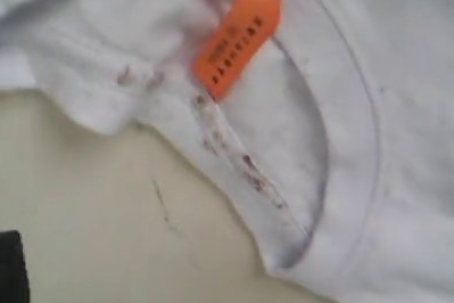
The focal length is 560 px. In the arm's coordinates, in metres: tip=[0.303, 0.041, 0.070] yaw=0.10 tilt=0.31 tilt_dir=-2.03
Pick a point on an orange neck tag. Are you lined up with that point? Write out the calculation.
Orange neck tag: at (239, 40)
Going straight down, the gripper lands at: (284, 63)
Offset right in the picture ≈ -0.015 m
Offset up in the picture ≈ 0.009 m
Picture right, in the arm's axes = (cos(yaw), sin(yaw)) = (cos(0.10), sin(0.10)) = (0.995, 0.100)
Picture up, in the arm's axes = (-sin(yaw), cos(yaw)) = (-0.100, 0.995)
Move = offset right * picture right + offset up * picture up = -0.015 * (0.995, 0.100) + 0.009 * (-0.100, 0.995) = (-0.016, 0.007) m
New position = tip + move = (0.303, 0.041) + (-0.016, 0.007) = (0.287, 0.048) m
Length of the move = sqrt((-0.016)^2 + 0.007^2) = 0.017 m
Lined up (within 0.02 m)? 0.017 < 0.02, so yes
